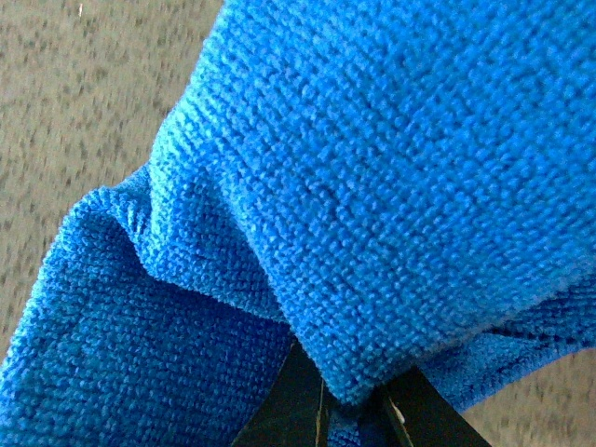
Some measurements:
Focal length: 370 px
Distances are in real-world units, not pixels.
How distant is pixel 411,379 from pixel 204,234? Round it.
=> Measured in 3D, the distance from pixel 204,234 to pixel 411,379 is 2 inches.
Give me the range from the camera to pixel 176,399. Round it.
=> The depth of pixel 176,399 is 3 inches.
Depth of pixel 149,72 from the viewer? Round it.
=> Pixel 149,72 has a depth from the camera of 5 inches.
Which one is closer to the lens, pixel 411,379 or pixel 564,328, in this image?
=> Of pixel 411,379 and pixel 564,328, the one in front from the camera's view is pixel 411,379.
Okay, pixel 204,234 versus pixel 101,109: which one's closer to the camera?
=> In the comparison between pixel 204,234 and pixel 101,109, the closer to the camera is pixel 204,234.
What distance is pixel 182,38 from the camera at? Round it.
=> The scene depth at pixel 182,38 is 5 inches.
